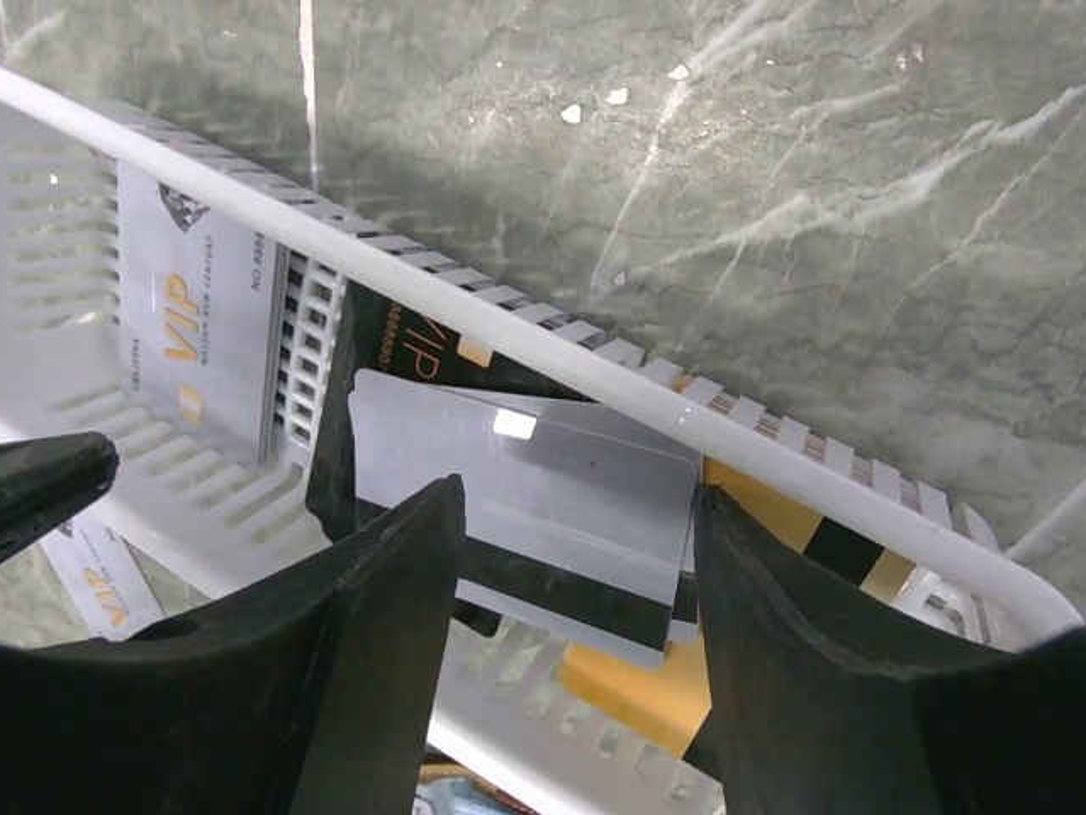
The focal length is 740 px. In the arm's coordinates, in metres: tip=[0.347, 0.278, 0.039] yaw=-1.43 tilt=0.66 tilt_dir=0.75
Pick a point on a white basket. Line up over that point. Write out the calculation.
White basket: at (12, 151)
Where the gripper would land: (598, 475)
Offset right in the picture ~ -0.157 m
Offset up in the picture ~ 0.066 m
Picture right, in the arm's axes = (cos(yaw), sin(yaw)) = (cos(-1.43), sin(-1.43)) = (0.140, -0.990)
Picture up, in the arm's axes = (-sin(yaw), cos(yaw)) = (0.990, 0.140)
Move = offset right * picture right + offset up * picture up = -0.157 * (0.140, -0.990) + 0.066 * (0.990, 0.140) = (0.043, 0.165) m
Target = tip + move = (0.347, 0.278) + (0.043, 0.165) = (0.390, 0.443) m
Distance to move = sqrt(0.043**2 + 0.165**2) = 0.171 m
Lined up before moving (within 0.02 m)? 0.171 >= 0.02, so no
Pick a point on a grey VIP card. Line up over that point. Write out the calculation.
Grey VIP card: at (202, 267)
Where the gripper would land: (598, 475)
Offset right in the picture ~ -0.116 m
Offset up in the picture ~ 0.037 m
Picture right, in the arm's axes = (cos(yaw), sin(yaw)) = (cos(-1.43), sin(-1.43)) = (0.140, -0.990)
Picture up, in the arm's axes = (-sin(yaw), cos(yaw)) = (0.990, 0.140)
Move = offset right * picture right + offset up * picture up = -0.116 * (0.140, -0.990) + 0.037 * (0.990, 0.140) = (0.020, 0.120) m
Target = tip + move = (0.347, 0.278) + (0.020, 0.120) = (0.367, 0.398) m
Distance to move = sqrt(0.020**2 + 0.120**2) = 0.122 m
Lined up before moving (within 0.02 m)? 0.122 >= 0.02, so no
